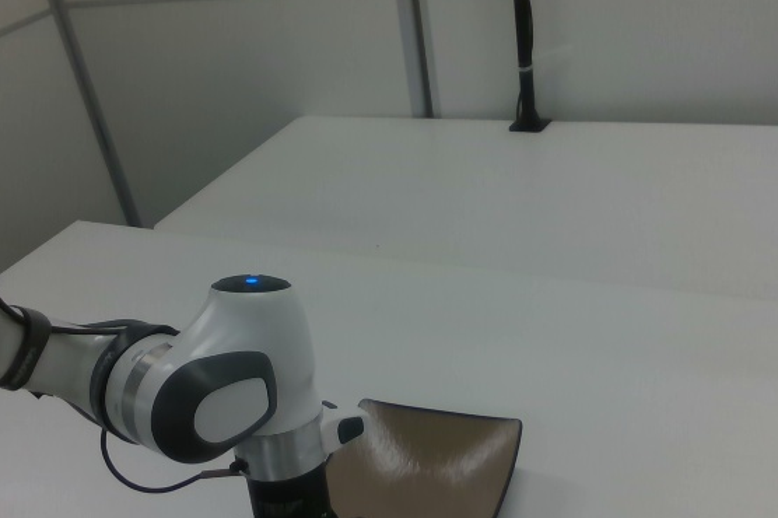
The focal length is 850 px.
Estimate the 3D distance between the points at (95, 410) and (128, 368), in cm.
6.3
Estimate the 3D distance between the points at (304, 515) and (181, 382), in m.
0.201
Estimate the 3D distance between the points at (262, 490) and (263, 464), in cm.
3.5
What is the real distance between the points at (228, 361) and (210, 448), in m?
0.070
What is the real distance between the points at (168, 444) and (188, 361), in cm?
6.6
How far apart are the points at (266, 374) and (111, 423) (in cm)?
13.8
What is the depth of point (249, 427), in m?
0.689
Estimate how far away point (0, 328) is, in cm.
64.5
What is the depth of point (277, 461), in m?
0.747
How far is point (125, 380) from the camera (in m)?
0.684
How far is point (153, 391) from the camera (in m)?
0.656
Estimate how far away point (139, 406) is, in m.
0.664
